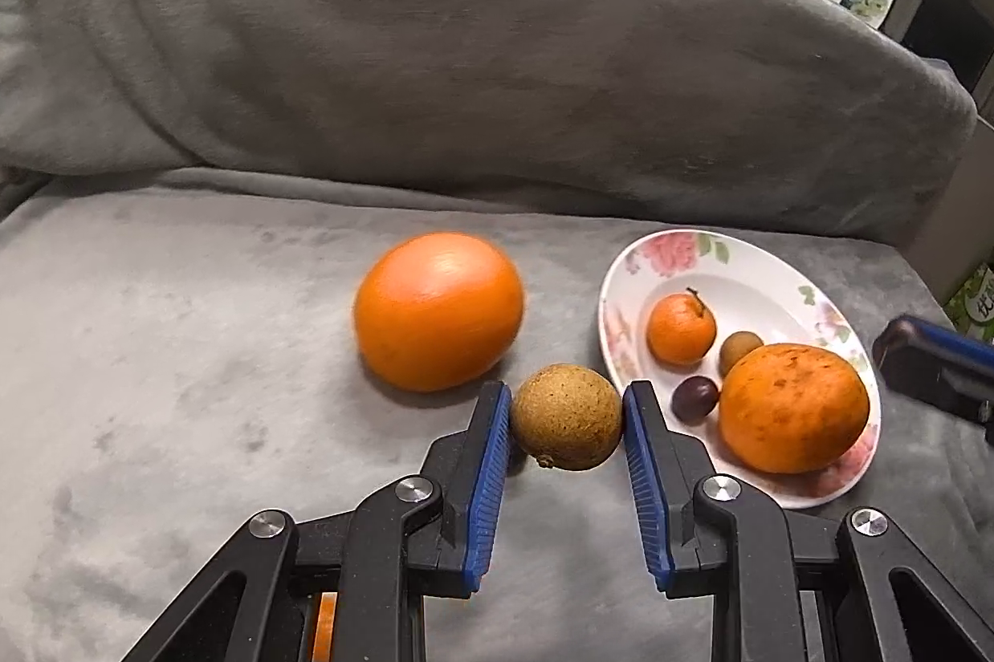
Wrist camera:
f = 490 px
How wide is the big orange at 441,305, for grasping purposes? The estimated width of the big orange at 441,305 is 7.2cm.
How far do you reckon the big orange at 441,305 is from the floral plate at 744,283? Taking depth into account, the big orange at 441,305 and the floral plate at 744,283 are 20.4cm apart.
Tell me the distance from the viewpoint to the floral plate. The camera sees the floral plate at a depth of 30.5cm.
